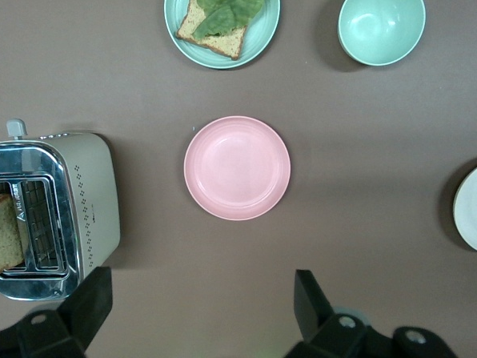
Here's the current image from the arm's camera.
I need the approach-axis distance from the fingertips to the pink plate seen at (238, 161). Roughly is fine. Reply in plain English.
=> The gripper's remaining advance to be level with the pink plate is 17 in.
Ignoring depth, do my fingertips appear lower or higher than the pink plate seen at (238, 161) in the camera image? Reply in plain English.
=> The fingertips are lower in the camera image.
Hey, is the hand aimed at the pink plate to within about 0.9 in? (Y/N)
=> N
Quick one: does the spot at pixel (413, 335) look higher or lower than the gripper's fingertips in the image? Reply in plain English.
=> In the image, the spot at pixel (413, 335) appears lower than the gripper's fingertips.
